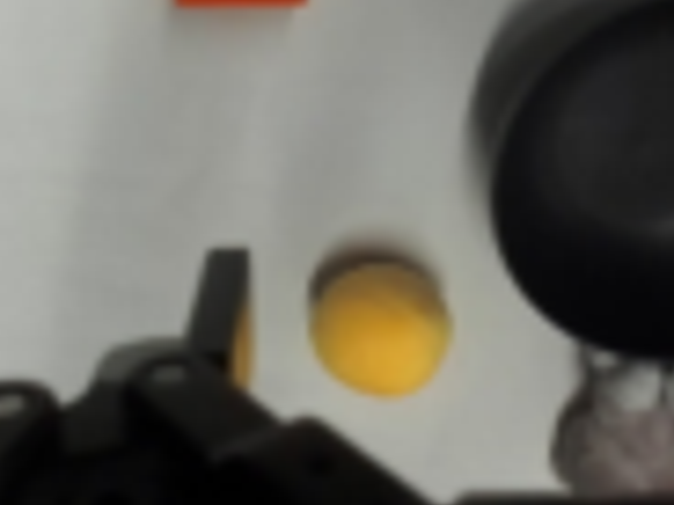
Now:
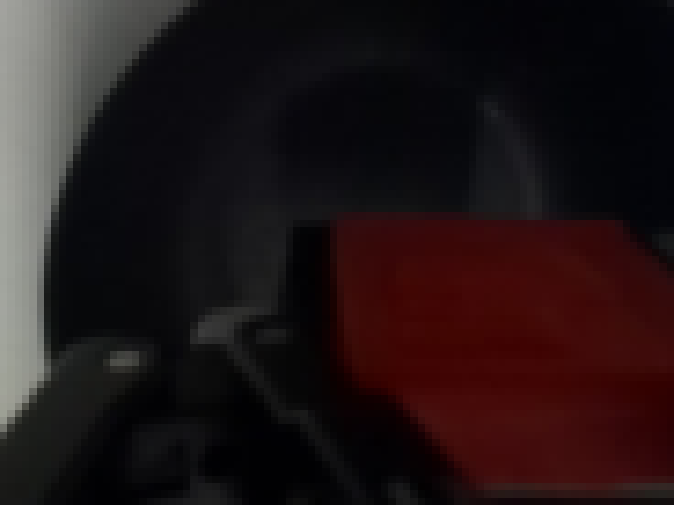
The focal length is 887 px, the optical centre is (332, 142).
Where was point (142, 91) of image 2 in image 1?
[573, 53]
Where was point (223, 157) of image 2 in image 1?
[576, 86]
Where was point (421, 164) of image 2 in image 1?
out of view
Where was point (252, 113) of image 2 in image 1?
[598, 64]
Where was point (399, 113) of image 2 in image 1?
out of view
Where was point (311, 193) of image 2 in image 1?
[617, 114]
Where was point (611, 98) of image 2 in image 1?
out of view
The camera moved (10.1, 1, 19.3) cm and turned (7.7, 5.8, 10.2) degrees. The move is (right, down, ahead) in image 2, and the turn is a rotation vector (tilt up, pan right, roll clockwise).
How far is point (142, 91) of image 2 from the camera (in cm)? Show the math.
Same point in image 1: (573, 53)
Lens distortion: small
Corrected for the turn = (573, 53) rotated by (-7.7, -5.8, -10.2) degrees = (469, 140)
Disparity in x = 469 − 142 = 327 px
Pixels from centre = 469 − 332 = 137 px
Depth = (focal length × move right − pixels from centre × move ahead) ÷ disparity = (887 × 10.1 − 137 × 19.3) ÷ 327 = (8958.7 − 2644.1) ÷ 327 = 6314.6 ÷ 327 = 19.3 cm
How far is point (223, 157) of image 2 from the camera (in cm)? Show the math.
Same point in image 1: (576, 86)
Lens distortion: small
Corrected for the turn = (576, 86) rotated by (-7.7, -5.8, -10.2) degrees = (479, 171)
Disparity in x = 479 − 223 = 256 px
Pixels from centre = 479 − 332 = 147 px
Depth = (focal length × move right − pixels from centre × move ahead) ÷ disparity = (887 × 10.1 − 147 × 19.3) ÷ 256 = (8958.7 − 2837.1) ÷ 256 = 6121.6 ÷ 256 = 23.9 cm
